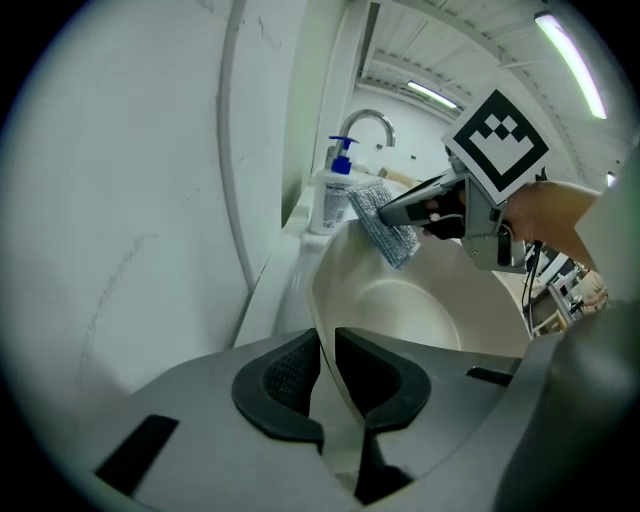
Measured from the camera, the farther of the spot at pixel [460, 200] and the scrubber @ [385, 214] is the scrubber @ [385, 214].
The depth at the spot at pixel [220, 138] is 6 cm.
The depth at the spot at pixel [255, 175] is 10 cm.
The spot at pixel [266, 184] sits 13 cm from the camera.
Seen from the camera, the spot at pixel [220, 235] lies at a depth of 8 cm.
Seen from the camera, the spot at pixel [210, 223] lies at a depth of 7 cm.
